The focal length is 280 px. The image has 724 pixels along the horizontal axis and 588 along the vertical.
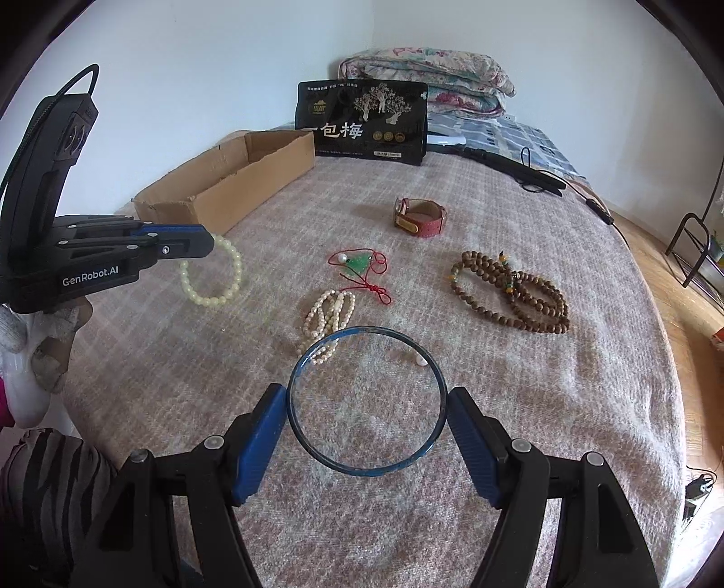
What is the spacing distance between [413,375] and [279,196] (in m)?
0.300

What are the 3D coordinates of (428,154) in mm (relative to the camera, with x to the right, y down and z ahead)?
(125, -312, 467)

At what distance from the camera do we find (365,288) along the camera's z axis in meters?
0.229

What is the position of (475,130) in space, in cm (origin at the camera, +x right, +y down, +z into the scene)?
(38.1, -63.2, 74.7)

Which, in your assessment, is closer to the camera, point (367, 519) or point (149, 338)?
point (367, 519)

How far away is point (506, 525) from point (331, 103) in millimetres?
551

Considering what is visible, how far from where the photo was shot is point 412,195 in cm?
33.7

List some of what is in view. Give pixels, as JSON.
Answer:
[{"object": "dark blue bangle", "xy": [366, 470]}, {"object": "pale cream-green bead bracelet", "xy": [212, 276]}]

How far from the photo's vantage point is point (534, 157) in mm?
598

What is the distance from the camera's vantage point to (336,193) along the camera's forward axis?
0.342 meters

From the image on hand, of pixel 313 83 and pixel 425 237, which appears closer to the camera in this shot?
pixel 425 237

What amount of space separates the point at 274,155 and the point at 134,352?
284 millimetres

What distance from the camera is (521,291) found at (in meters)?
0.211

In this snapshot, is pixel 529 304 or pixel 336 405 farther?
pixel 529 304

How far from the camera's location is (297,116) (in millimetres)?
410

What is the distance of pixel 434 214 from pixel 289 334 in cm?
20.8

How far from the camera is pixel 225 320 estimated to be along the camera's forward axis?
211mm

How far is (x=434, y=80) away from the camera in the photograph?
0.817 metres
